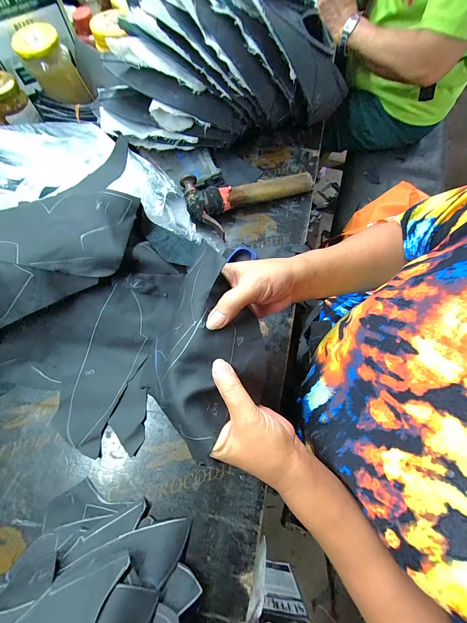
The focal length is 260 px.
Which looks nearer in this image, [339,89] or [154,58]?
[154,58]

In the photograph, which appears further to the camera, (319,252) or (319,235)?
(319,235)

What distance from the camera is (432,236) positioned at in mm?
276

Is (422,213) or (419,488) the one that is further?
(422,213)

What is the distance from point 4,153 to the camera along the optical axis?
0.351 meters

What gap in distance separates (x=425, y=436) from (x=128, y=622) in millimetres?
304

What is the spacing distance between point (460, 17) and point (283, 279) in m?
0.654

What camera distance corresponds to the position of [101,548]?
274 mm

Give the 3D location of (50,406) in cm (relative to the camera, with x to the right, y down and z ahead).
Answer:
(-24.7, 12.9, 34.7)

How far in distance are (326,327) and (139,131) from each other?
0.450m

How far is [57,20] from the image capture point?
46.5 centimetres

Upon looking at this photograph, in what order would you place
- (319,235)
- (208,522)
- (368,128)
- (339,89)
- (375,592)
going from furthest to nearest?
(319,235) → (368,128) → (339,89) → (208,522) → (375,592)

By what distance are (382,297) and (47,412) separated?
1.416ft

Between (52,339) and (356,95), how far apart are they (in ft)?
3.028

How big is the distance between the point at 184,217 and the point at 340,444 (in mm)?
372

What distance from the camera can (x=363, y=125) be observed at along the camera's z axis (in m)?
0.740

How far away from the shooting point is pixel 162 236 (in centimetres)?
36.7

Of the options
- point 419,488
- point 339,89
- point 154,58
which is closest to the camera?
point 419,488

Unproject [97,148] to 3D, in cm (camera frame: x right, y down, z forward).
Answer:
(-20.6, -24.7, 38.4)

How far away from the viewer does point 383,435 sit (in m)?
0.219

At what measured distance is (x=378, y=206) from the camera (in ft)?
2.041

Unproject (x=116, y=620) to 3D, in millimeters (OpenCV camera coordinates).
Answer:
(-104, 274, 231)

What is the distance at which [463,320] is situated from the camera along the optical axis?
0.602 ft
